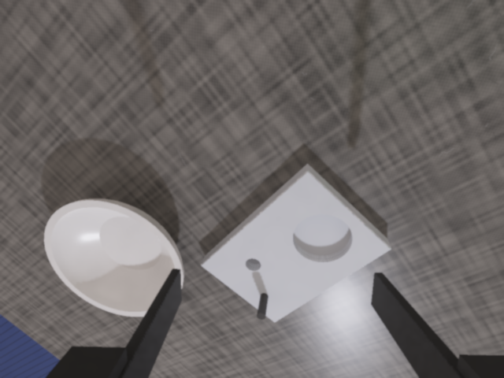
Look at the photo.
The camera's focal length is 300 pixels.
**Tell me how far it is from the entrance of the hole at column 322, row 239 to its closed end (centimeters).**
0.6

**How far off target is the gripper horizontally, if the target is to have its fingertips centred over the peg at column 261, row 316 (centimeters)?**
4.9

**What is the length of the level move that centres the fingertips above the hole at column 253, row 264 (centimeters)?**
2.9

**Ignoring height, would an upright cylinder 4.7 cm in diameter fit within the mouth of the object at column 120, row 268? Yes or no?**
yes

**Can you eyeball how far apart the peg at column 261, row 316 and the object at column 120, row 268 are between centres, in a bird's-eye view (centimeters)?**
9.2

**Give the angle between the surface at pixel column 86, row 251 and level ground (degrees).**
39

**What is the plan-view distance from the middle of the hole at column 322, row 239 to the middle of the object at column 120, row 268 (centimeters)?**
12.1

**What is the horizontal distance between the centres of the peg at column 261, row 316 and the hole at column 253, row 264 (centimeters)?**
2.5

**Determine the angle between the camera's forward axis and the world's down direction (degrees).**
28

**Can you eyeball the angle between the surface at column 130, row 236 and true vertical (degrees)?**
90

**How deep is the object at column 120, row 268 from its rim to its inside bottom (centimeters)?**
2.0

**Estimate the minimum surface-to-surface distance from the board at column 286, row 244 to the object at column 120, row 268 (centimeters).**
1.1

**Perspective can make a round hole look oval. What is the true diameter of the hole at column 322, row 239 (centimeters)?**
3.1

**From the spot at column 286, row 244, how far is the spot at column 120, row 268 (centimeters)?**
11.7

